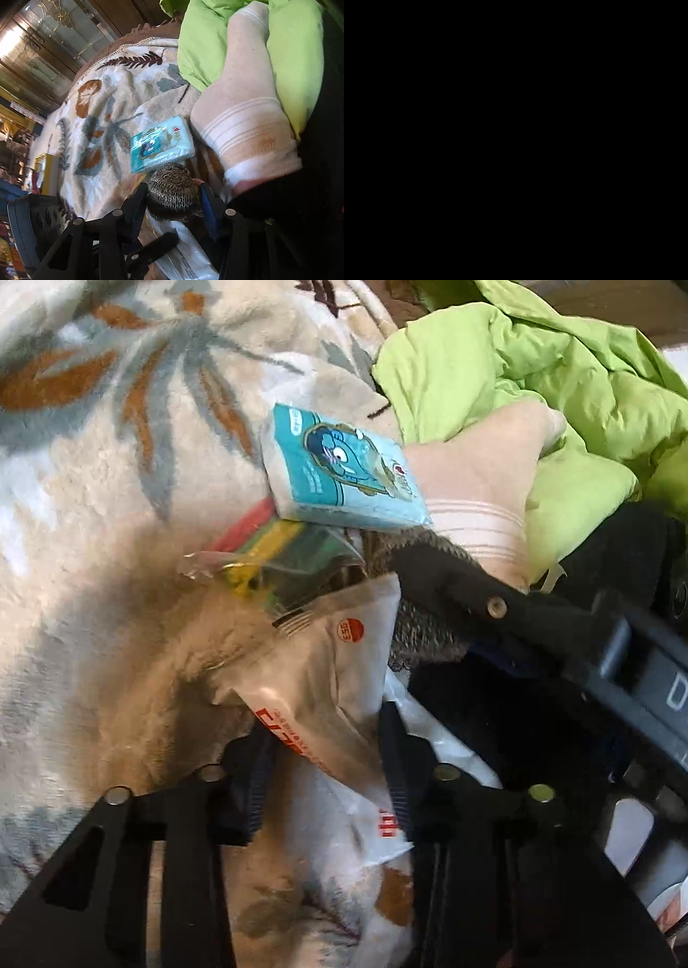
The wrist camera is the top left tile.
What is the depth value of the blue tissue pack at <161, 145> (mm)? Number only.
153
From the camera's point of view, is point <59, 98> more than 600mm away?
yes
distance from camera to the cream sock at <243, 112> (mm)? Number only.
106
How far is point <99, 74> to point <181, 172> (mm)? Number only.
349
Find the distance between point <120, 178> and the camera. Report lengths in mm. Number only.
181
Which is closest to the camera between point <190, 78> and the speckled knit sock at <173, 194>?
speckled knit sock at <173, 194>
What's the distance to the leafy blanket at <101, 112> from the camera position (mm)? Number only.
234
